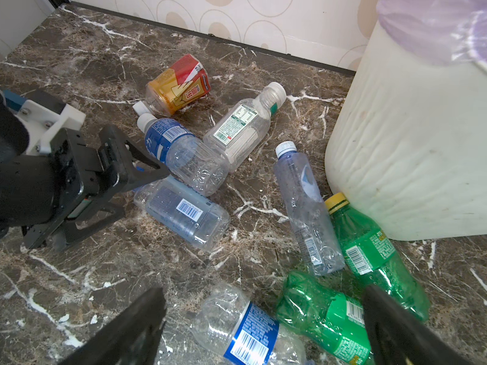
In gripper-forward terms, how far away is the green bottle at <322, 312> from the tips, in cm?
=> Something like 7.8 cm.
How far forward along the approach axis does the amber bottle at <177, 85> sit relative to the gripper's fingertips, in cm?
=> About 31.4 cm.
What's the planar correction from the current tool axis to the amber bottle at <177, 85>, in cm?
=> Move the gripper 14.0 cm left and 6.7 cm up.
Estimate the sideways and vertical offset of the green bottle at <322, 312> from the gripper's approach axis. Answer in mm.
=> You'd move 67 mm right and 137 mm down.
